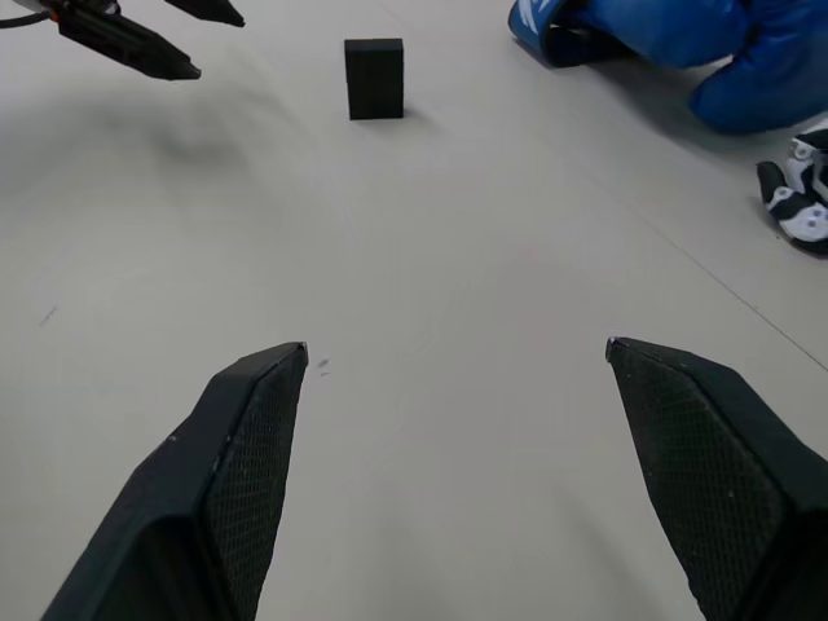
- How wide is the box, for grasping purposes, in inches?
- It measures about 1.6 inches.
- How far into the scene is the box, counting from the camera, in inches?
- Approximately 14.1 inches.
